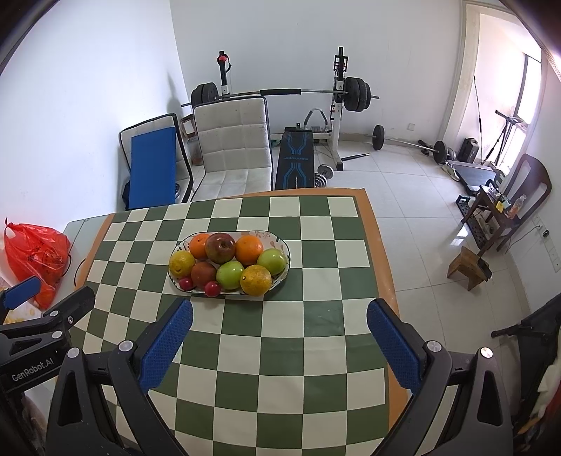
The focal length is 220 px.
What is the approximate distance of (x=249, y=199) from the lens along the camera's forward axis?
1.960 feet

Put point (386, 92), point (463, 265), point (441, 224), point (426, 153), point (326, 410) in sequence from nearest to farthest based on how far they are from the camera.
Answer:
1. point (326, 410)
2. point (463, 265)
3. point (441, 224)
4. point (386, 92)
5. point (426, 153)

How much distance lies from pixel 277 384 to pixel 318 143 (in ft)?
7.48

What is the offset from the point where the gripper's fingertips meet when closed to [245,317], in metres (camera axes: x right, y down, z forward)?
(-0.066, 0.120, 0.272)

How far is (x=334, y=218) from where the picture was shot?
542 millimetres

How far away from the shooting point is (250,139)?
3.487ft

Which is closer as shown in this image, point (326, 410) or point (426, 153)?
point (326, 410)

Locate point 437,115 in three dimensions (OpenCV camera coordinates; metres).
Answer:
(1.901, -1.461, 1.747)

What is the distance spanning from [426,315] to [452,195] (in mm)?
1392

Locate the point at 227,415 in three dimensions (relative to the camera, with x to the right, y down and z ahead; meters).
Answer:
(-0.091, 0.316, 0.283)

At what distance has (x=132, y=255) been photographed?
1.648 ft

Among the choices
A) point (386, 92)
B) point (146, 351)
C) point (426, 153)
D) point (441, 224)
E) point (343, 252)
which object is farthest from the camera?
point (426, 153)

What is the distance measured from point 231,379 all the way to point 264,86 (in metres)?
2.22

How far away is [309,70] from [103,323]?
89.69 inches

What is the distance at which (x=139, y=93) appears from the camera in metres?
1.01

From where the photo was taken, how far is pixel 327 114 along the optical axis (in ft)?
6.24

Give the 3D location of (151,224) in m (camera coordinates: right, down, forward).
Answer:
(-0.380, -0.042, 0.567)

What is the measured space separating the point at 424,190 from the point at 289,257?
189.2 cm

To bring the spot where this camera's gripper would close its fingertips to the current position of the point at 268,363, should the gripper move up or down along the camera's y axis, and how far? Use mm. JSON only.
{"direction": "down", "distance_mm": 190}

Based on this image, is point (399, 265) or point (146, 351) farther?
point (399, 265)

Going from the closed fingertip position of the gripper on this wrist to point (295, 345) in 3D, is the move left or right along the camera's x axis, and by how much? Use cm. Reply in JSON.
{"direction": "right", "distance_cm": 3.0}

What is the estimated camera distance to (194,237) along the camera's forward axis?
1.516ft

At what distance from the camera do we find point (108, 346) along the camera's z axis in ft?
1.14

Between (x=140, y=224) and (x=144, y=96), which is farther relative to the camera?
(x=144, y=96)

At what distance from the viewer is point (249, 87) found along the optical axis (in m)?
1.72

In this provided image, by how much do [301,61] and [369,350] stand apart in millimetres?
2183

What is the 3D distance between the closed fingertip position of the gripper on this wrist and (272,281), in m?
0.30
